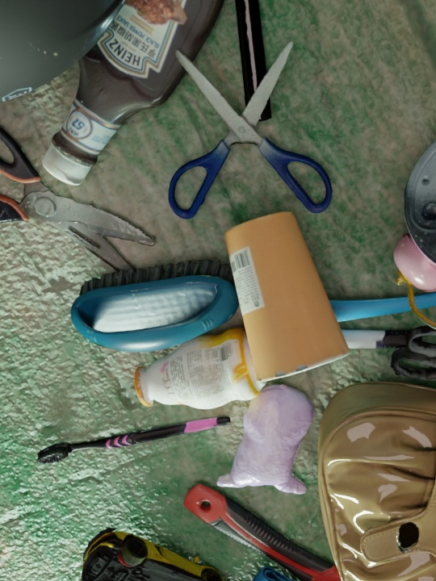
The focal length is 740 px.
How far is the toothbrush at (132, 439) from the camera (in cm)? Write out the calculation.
Edges: (37, 456), (229, 417)
Physical size across the line of sight ≈ 18.2 cm
Size in pixels = √((229 - 37)² + (456 - 417)²) = 196 px
Depth = focal length × physical size / size in pixels = 740 × 18.2 / 196 = 68.7 cm
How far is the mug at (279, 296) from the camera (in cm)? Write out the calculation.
Edges: (253, 219), (305, 371)
Physical size across the line of sight ≈ 12.9 cm
Size in pixels = √((305 - 253)² + (371 - 219)²) = 161 px
Depth = focal length × physical size / size in pixels = 740 × 12.9 / 161 = 59.3 cm
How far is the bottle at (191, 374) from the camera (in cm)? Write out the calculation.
Edges: (135, 391), (252, 362)
Physical size across the line of sight ≈ 10.3 cm
Size in pixels = √((252 - 135)² + (391 - 362)²) = 121 px
Depth = focal length × physical size / size in pixels = 740 × 10.3 / 121 = 63.0 cm
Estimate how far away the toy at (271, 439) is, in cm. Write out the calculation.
Edges: (281, 383), (281, 491)
Physical size across the line of sight ≈ 9.6 cm
Size in pixels = 491 - 383 = 108 px
Depth = focal length × physical size / size in pixels = 740 × 9.6 / 108 = 65.8 cm
